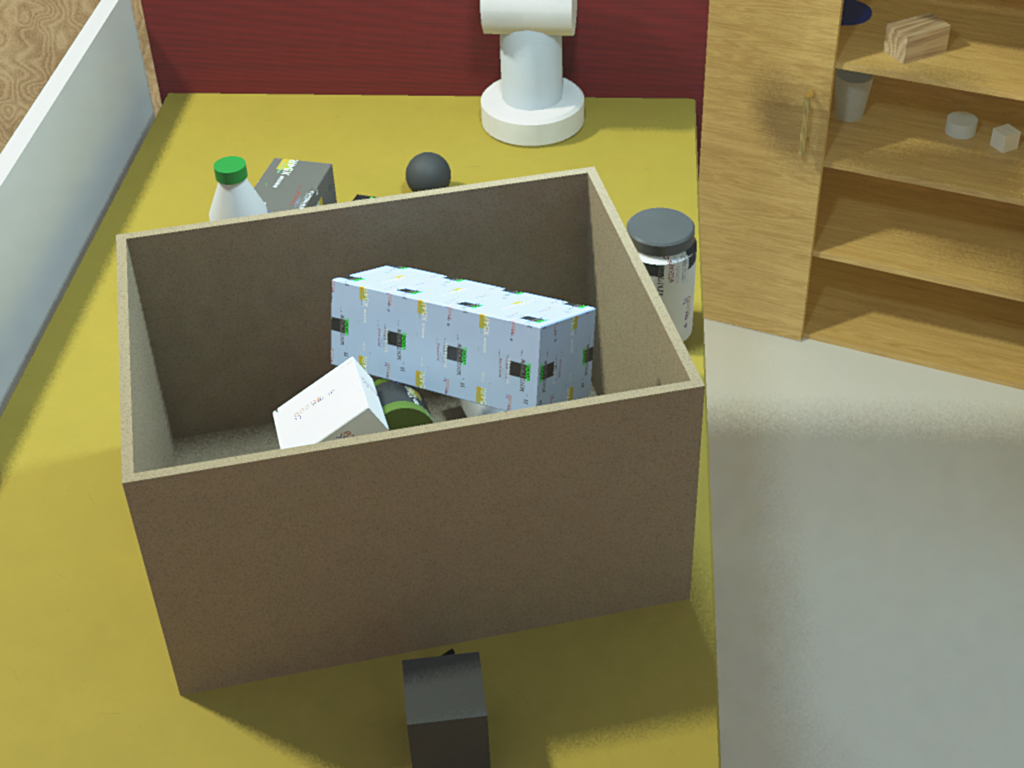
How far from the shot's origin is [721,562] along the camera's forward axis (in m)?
2.283

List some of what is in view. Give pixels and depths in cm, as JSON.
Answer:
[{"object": "ball", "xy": [427, 172], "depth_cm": 159.6}, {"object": "block", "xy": [446, 712], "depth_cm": 101.0}]

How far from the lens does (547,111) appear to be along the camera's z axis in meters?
1.701

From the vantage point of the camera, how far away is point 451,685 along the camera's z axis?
3.373 feet

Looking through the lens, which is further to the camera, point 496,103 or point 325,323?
point 496,103

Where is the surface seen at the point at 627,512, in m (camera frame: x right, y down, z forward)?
(0.085, 0.095, 1.092)

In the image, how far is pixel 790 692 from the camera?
208.8 cm

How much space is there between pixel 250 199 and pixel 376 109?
44.2 centimetres

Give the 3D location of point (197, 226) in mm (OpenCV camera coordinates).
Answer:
(-256, -128, 1202)

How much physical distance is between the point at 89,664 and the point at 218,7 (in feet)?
2.975

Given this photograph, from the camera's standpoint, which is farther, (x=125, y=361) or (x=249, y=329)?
(x=249, y=329)

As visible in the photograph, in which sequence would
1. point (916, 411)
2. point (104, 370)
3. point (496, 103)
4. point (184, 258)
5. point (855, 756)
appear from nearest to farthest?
1. point (184, 258)
2. point (104, 370)
3. point (496, 103)
4. point (855, 756)
5. point (916, 411)

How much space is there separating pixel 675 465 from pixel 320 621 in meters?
0.286

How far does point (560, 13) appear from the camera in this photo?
5.282ft

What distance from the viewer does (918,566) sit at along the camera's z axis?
7.430 feet

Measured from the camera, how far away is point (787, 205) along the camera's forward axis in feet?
8.310

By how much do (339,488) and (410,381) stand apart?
0.136 metres

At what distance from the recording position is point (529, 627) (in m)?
1.149
